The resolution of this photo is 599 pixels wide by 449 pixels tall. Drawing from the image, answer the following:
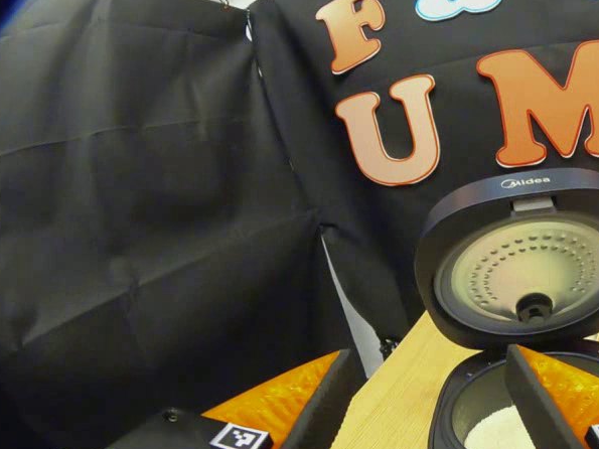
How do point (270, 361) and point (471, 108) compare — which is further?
point (270, 361)

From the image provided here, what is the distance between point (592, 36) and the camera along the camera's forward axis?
1.134ft

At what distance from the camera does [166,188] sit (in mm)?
757

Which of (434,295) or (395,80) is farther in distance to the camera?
(395,80)

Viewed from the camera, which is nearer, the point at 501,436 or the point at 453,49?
the point at 501,436

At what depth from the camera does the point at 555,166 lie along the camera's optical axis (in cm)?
50.8

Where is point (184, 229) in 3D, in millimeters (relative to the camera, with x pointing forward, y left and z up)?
(775, 293, -13)

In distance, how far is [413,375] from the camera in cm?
55.5

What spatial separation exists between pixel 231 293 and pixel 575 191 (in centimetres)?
79.2

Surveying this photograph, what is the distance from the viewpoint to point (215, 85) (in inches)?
36.22

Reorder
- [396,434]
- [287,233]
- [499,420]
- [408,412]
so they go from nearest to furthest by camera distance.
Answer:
[499,420]
[396,434]
[408,412]
[287,233]

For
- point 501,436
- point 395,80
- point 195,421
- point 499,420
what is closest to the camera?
point 195,421

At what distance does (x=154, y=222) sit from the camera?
0.72m

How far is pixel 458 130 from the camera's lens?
0.66 metres

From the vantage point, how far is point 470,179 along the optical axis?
0.68 m

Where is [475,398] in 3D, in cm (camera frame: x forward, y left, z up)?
(27.8, -17.8, -23.3)

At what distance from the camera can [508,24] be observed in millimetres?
482

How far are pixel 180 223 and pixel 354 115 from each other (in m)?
0.58

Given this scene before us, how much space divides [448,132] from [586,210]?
1.929 ft

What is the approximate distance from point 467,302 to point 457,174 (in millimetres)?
502

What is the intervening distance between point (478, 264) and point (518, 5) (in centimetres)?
71.7

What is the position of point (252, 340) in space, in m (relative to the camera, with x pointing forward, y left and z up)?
(0.832, 0.152, -0.351)

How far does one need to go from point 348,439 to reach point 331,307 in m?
0.68
